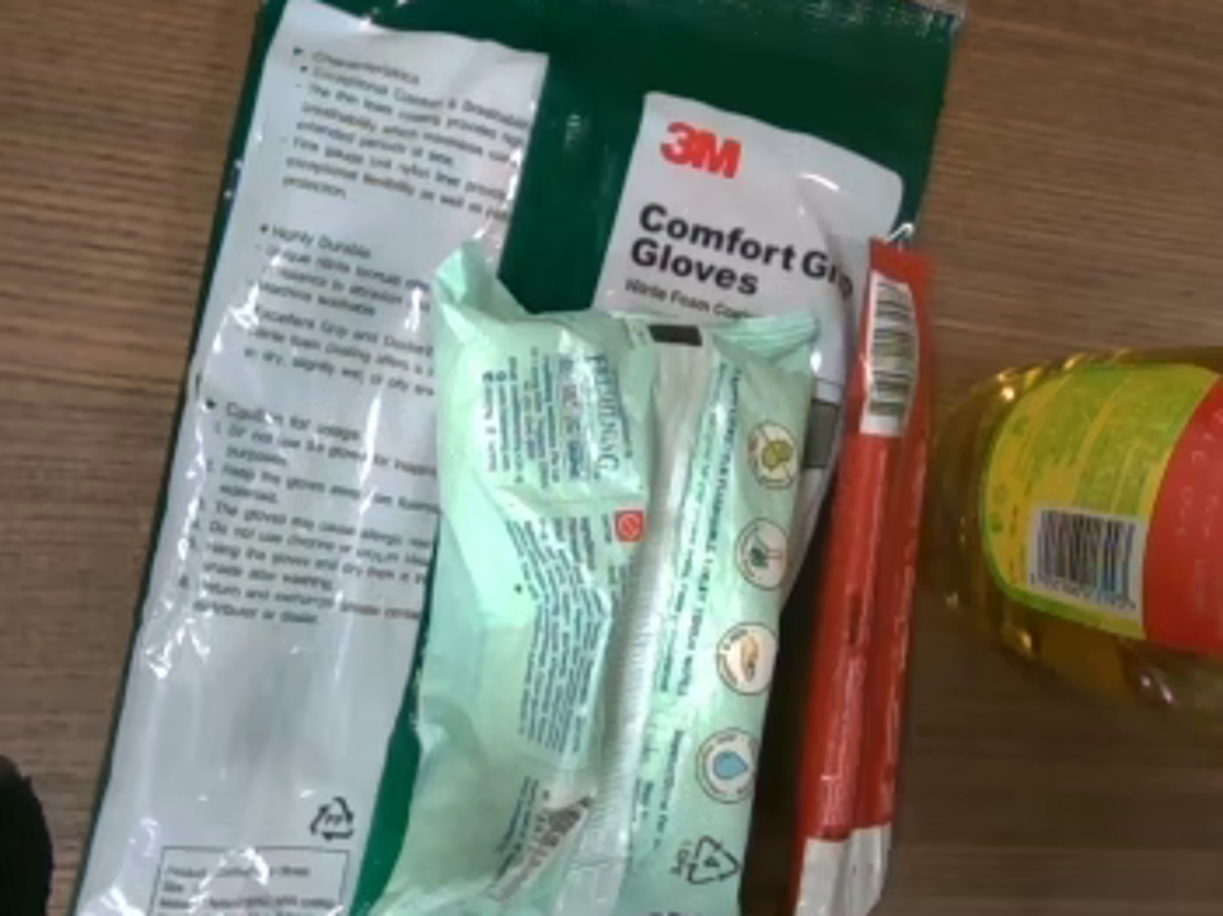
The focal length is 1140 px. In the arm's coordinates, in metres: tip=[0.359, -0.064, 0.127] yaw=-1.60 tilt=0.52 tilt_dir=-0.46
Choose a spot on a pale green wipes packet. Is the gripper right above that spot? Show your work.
Pale green wipes packet: at (581, 627)
Going straight down, the gripper lands at: (496, 619)
Offset right in the picture ~ 0.013 m
Offset up in the picture ~ -0.001 m
Picture right, in the arm's axes = (cos(yaw), sin(yaw)) = (cos(-1.60), sin(-1.60)) = (-0.029, -1.000)
Picture up, in the arm's axes = (-sin(yaw), cos(yaw)) = (1.000, -0.029)
Move = offset right * picture right + offset up * picture up = 0.013 * (-0.029, -1.000) + (-0.001) * (1.000, -0.029) = (-0.001, -0.013) m
Goal = tip + move = (0.359, -0.064) + (-0.001, -0.013) = (0.358, -0.077) m
Distance to move = sqrt((-0.001)**2 + (-0.013)**2) = 0.013 m
Lined up (within 0.02 m)? 0.013 < 0.02, so yes
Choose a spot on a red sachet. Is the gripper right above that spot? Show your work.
Red sachet: at (864, 592)
Going straight down, the gripper lands at: (496, 619)
Offset right in the picture ~ 0.076 m
Offset up in the picture ~ 0.000 m
Picture right, in the arm's axes = (cos(yaw), sin(yaw)) = (cos(-1.60), sin(-1.60)) = (-0.029, -1.000)
Picture up, in the arm's axes = (-sin(yaw), cos(yaw)) = (1.000, -0.029)
Move = offset right * picture right + offset up * picture up = 0.076 * (-0.029, -1.000) + 0.000 * (1.000, -0.029) = (-0.002, -0.076) m
Goal = tip + move = (0.359, -0.064) + (-0.002, -0.076) = (0.357, -0.140) m
Distance to move = sqrt((-0.002)**2 + (-0.076)**2) = 0.076 m
Lined up (within 0.02 m)? 0.076 >= 0.02, so no
